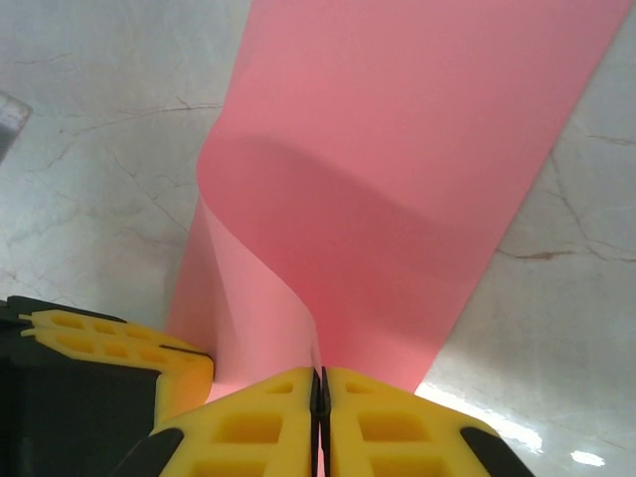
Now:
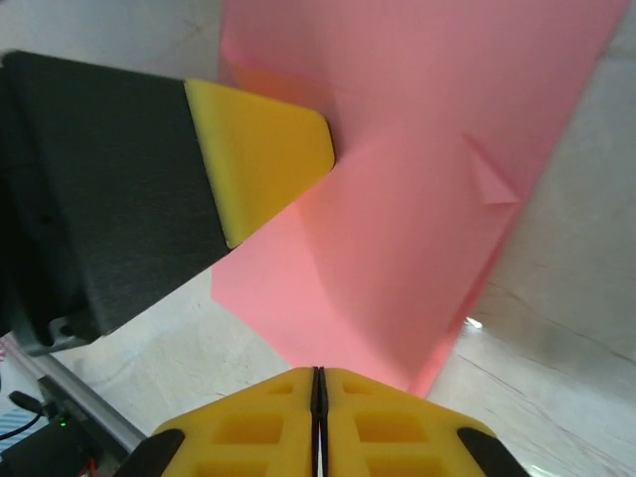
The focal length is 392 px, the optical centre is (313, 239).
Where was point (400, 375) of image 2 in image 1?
hidden
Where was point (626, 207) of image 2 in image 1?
[481, 342]
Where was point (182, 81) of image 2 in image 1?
moved
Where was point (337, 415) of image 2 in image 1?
on the gripper
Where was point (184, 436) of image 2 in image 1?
on the gripper
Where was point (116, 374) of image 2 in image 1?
out of view
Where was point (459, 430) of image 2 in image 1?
on the gripper
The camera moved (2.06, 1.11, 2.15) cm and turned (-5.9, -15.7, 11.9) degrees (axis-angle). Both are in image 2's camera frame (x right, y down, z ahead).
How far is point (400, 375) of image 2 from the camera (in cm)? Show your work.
Same point in image 1: hidden, so can't triangulate
Depth by eye ~ 12.0 cm
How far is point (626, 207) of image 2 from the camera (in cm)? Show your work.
Same point in image 1: (481, 342)
Lens distortion: small
Corrected for the turn = (481, 342) rotated by (5.9, 15.7, -11.9) degrees = (641, 260)
Parallax in y = 260 - 207 = 53 px
Pixels from centre = 260 - 239 = 21 px
Depth = (focal length * move down - pixels from centre * move ahead) / parallax = (392 * 1.11 - 21 * 2.15) / 53 = (435.12 - 45.15) / 53 = 389.97 / 53 = 7.4 cm
